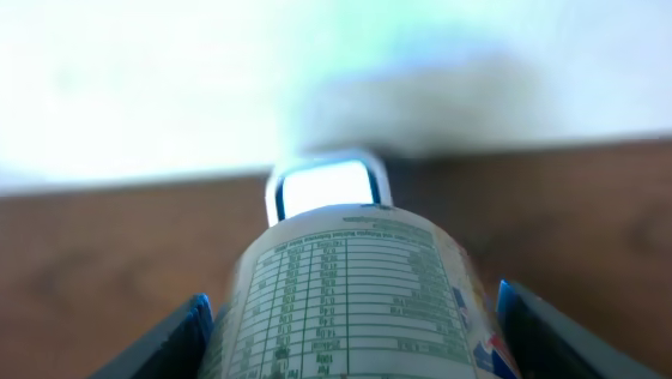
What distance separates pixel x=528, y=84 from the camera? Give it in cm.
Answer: 26.4 centimetres
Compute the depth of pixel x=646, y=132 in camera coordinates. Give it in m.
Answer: 0.331 metres
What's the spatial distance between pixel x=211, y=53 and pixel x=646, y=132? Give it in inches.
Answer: 14.4 inches
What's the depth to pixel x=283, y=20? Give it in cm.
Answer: 21.5 centimetres
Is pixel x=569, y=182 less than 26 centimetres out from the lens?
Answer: no
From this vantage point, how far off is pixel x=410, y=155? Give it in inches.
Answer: 13.9 inches
